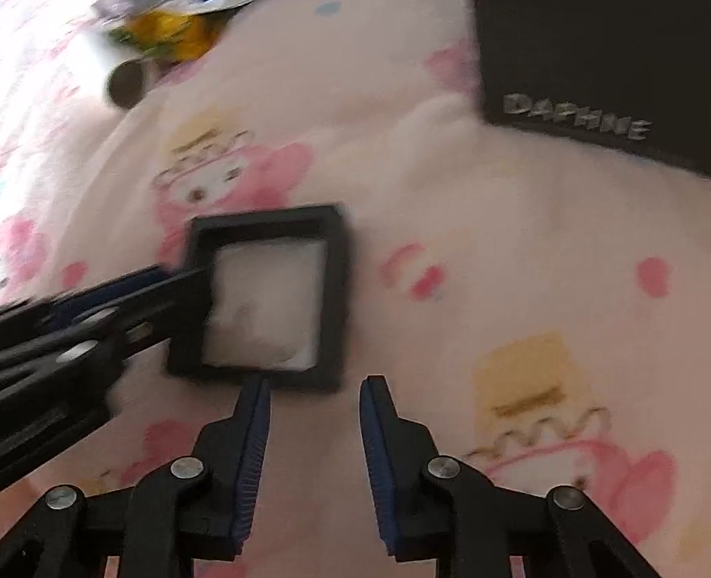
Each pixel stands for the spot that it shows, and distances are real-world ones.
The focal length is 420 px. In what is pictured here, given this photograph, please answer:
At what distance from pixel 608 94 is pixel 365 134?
117 mm

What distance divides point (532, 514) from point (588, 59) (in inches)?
6.57

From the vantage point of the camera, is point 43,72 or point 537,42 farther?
point 43,72

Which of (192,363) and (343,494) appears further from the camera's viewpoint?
(192,363)

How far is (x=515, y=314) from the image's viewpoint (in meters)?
0.146

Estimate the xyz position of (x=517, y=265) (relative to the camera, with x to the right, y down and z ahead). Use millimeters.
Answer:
(62, -9, 152)

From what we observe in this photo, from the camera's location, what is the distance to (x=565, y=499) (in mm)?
69

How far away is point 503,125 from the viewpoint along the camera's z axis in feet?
0.611

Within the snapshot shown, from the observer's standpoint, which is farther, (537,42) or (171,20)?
(171,20)

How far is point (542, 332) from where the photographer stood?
0.141 m

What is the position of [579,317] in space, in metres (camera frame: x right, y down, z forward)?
(0.083, 0.011, 0.140)

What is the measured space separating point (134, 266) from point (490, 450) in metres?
0.173

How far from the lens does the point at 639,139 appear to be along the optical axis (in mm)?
161

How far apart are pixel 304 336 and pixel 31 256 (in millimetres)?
183

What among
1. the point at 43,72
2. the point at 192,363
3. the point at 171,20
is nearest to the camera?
the point at 192,363

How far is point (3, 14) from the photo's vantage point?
51.6cm

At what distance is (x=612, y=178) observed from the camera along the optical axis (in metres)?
0.163

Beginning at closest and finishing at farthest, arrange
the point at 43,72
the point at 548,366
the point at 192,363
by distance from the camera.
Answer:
1. the point at 548,366
2. the point at 192,363
3. the point at 43,72

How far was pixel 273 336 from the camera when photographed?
16.2 cm

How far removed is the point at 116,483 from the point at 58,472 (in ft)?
0.129

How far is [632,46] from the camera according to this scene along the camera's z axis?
0.121 metres

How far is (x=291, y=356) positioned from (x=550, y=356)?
0.314 feet

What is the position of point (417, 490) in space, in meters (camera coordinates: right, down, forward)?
(0.013, 0.040, 0.078)
